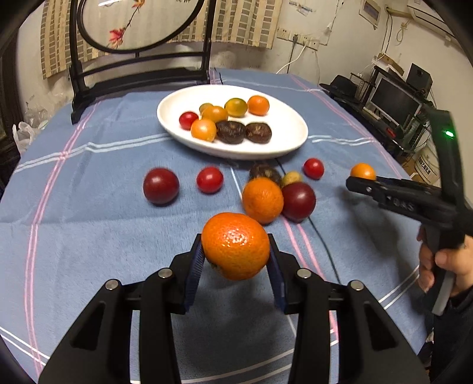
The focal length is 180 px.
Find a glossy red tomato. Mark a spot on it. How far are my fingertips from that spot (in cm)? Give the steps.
Where the fingertips would meet: pixel (233, 241), depth ≈ 13.1 cm
Glossy red tomato: pixel (209, 180), depth ≈ 19.2 cm
Forward = object depth - fingertip depth = 19.2 - 13.1 = 6.1 cm
Right of the fingertips ≈ -2.6 cm
Down from the fingertips ≈ -4.9 cm
Total distance = √(forward² + right² + down²) = √(6.1² + (-2.6)² + (-4.9)²) = 8.2 cm
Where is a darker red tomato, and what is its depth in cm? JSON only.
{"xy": [314, 169], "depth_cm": 23.4}
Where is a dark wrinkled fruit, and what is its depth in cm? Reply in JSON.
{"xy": [258, 132], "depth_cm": 25.6}
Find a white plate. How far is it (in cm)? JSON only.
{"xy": [289, 130], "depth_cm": 30.7}
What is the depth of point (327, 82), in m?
1.117
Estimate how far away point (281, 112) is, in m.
0.339
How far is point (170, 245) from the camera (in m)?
0.159
